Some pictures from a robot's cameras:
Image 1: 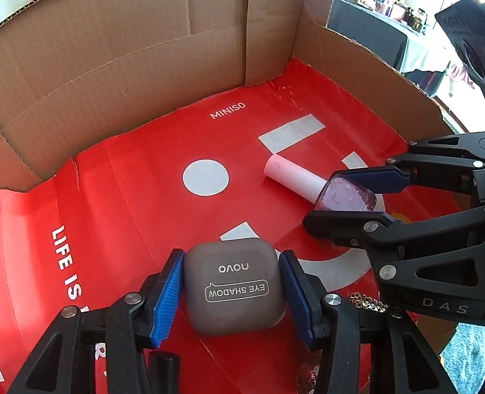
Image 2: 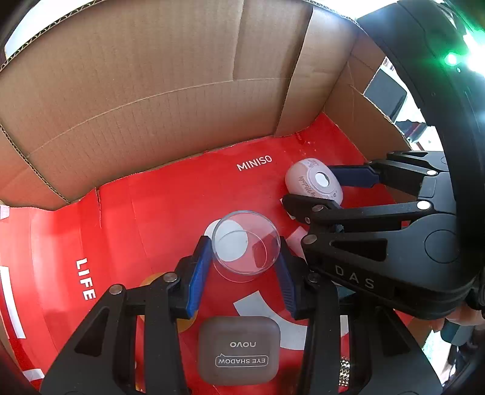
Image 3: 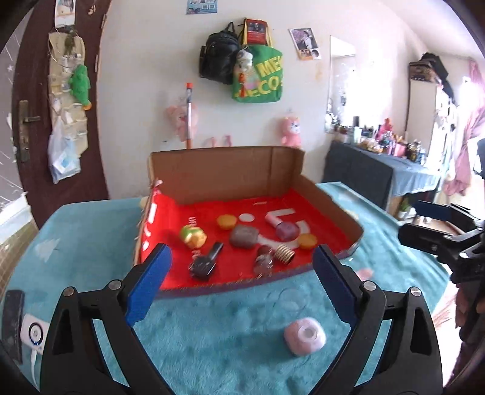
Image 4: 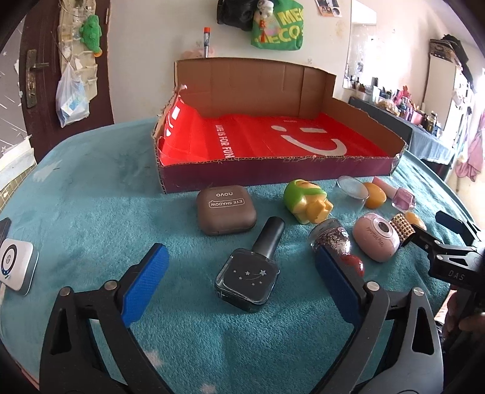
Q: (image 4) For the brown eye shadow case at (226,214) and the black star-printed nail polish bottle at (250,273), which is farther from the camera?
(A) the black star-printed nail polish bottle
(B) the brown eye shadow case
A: (B) the brown eye shadow case
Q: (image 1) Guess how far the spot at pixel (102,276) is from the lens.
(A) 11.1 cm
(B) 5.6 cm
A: (A) 11.1 cm
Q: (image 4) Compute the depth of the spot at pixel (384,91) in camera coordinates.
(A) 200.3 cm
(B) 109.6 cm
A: (B) 109.6 cm
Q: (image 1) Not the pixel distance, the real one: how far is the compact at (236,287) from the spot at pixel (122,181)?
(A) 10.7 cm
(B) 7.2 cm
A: (A) 10.7 cm
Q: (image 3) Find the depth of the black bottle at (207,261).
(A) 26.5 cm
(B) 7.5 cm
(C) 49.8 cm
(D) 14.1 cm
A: (A) 26.5 cm
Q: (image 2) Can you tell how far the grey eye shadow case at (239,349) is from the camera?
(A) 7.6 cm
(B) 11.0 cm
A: (A) 7.6 cm
